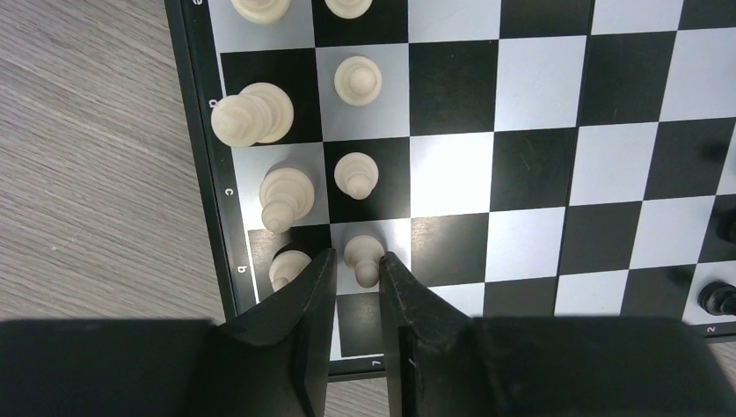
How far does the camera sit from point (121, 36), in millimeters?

Somewhere near 135 mm.

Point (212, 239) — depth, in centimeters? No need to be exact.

15 cm, roughly.

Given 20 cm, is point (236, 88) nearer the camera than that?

Yes

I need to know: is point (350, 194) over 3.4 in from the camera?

Yes

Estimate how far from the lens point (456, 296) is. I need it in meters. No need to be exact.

Estimated at 0.16 m.

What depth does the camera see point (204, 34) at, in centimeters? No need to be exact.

Point (204, 34) sits about 12 cm away.

